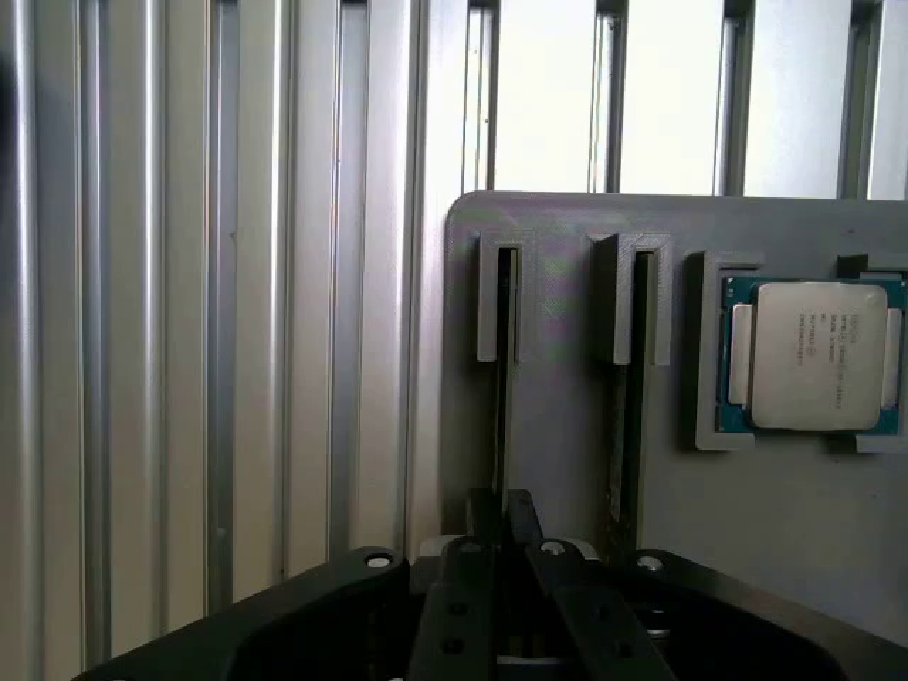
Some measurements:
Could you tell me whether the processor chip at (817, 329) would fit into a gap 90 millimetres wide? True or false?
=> true
